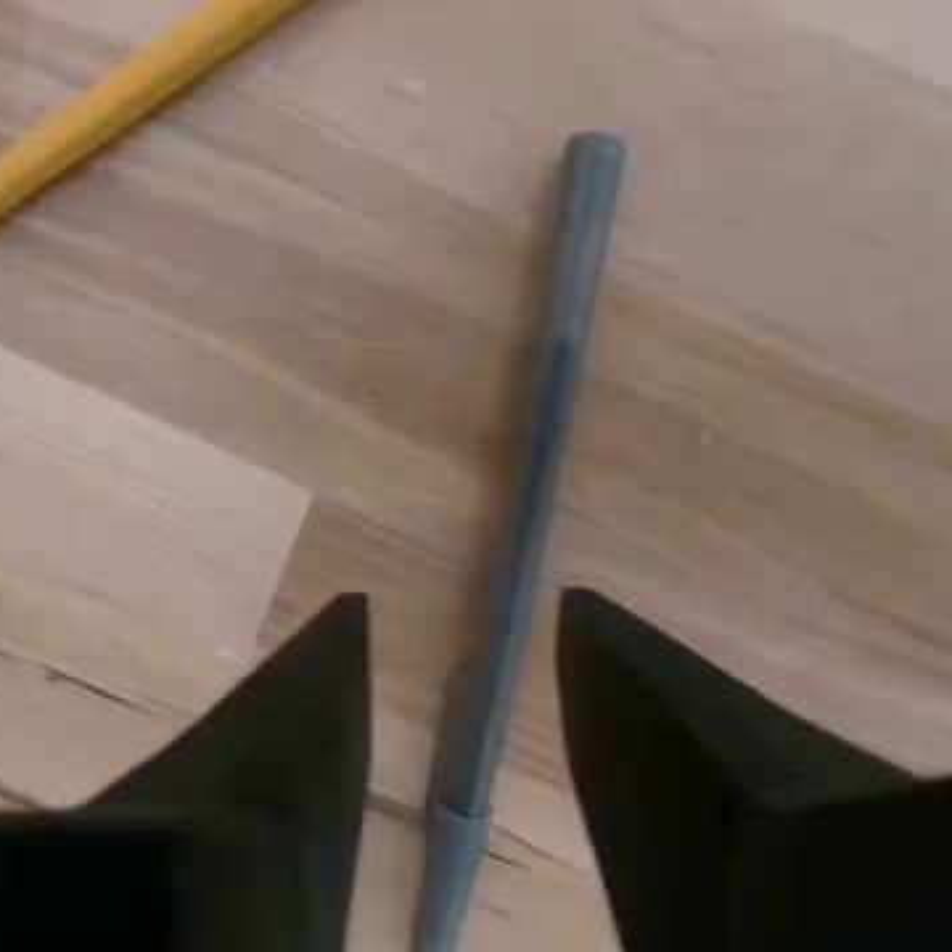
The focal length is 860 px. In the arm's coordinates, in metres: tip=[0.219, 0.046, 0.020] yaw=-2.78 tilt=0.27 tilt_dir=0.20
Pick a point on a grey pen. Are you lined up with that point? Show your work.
Grey pen: pixel (524, 464)
Spot straight below the gripper: (497, 538)
Offset right in the image ≈ 0.004 m
Offset up in the image ≈ 0.013 m
Image right, in the arm's axes = (cos(yaw), sin(yaw)) = (cos(-2.78), sin(-2.78)) = (-0.935, -0.354)
Image up, in the arm's axes = (-sin(yaw), cos(yaw)) = (0.354, -0.935)
Move = offset right · image right + offset up · image up = 0.004 · (-0.935, -0.354) + 0.013 · (0.354, -0.935) = (0.001, -0.014) m
Target = tip + move = (0.219, 0.046) + (0.001, -0.014) = (0.220, 0.032) m
Distance to move = √(0.001² + (-0.014)²) = 0.014 m
Lined up (within 0.02 m)? 0.014 < 0.02, so yes
